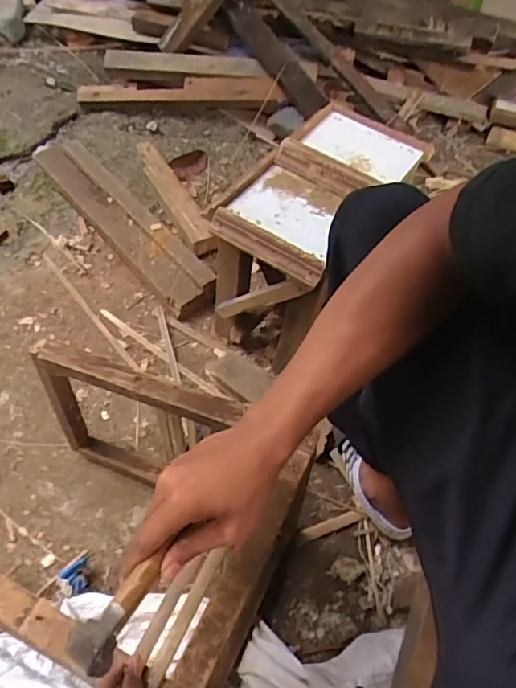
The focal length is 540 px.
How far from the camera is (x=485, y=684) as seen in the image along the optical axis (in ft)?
1.322

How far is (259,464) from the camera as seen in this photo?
1.412 feet

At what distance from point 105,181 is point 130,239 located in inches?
6.08

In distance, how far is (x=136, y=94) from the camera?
1.408 metres

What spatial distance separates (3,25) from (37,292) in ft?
2.946

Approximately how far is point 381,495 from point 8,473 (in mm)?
574

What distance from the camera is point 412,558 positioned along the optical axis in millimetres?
807

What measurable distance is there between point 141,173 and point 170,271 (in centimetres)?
33.4

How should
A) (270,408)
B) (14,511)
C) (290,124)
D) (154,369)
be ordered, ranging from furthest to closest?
(290,124) → (154,369) → (14,511) → (270,408)

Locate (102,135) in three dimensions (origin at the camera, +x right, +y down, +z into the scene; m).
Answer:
(-0.381, -0.510, 1.327)

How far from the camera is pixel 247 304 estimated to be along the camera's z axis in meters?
0.862

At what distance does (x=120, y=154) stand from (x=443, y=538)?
3.756ft

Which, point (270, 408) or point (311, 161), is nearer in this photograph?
point (270, 408)

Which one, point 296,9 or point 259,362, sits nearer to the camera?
point 259,362

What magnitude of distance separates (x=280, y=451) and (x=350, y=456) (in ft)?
1.332

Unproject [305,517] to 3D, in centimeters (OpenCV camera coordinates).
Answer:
(7.3, 26.9, 84.3)

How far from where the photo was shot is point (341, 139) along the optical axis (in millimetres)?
921

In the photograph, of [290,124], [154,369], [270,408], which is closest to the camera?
[270,408]

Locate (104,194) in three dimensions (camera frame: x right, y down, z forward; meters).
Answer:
(-0.319, -0.312, 1.130)

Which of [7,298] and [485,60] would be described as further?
[485,60]

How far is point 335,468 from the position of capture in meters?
0.889

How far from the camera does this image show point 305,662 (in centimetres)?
73.7

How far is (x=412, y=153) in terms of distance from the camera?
0.929m
